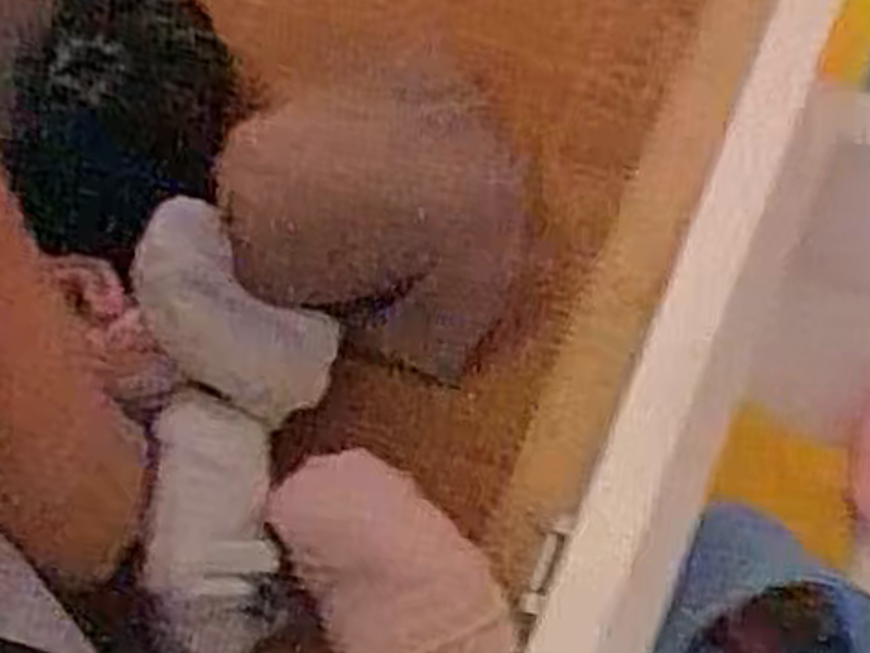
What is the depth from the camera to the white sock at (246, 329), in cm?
50.5
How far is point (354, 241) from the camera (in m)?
0.515
